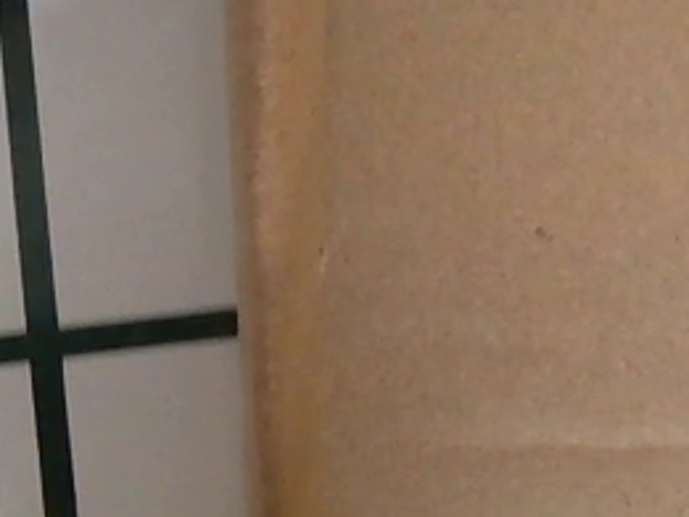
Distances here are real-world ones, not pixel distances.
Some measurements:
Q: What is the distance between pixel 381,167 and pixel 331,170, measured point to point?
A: 0.6 cm
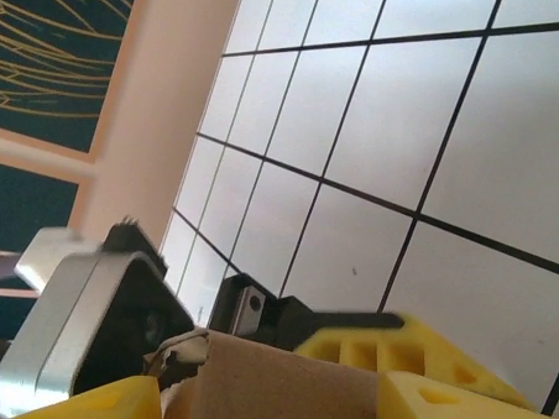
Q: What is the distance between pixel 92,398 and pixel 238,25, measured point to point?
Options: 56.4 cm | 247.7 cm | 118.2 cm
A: 56.4 cm
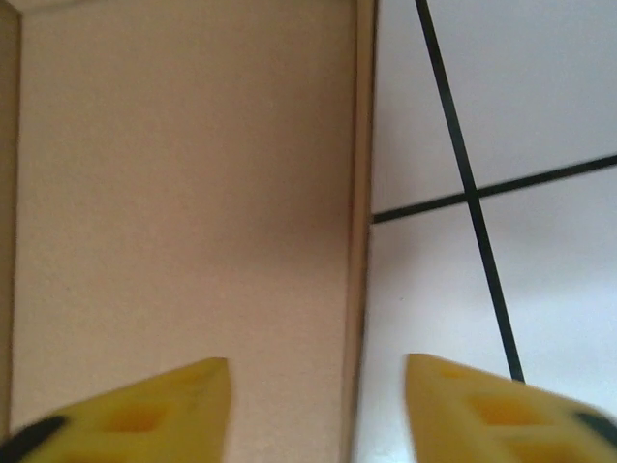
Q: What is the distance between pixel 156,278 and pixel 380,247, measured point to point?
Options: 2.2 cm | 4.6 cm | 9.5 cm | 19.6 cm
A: 9.5 cm
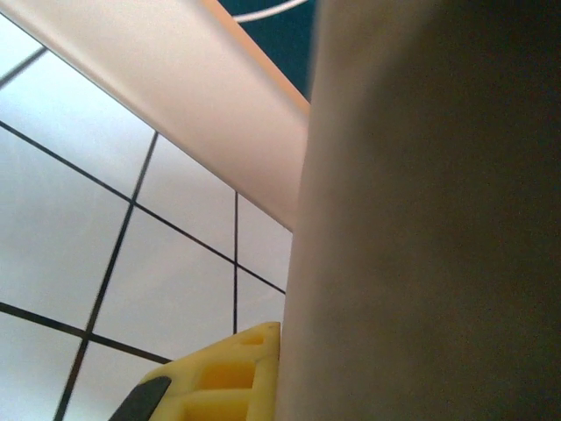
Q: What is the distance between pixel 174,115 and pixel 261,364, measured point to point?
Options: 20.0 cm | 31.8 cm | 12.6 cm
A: 31.8 cm
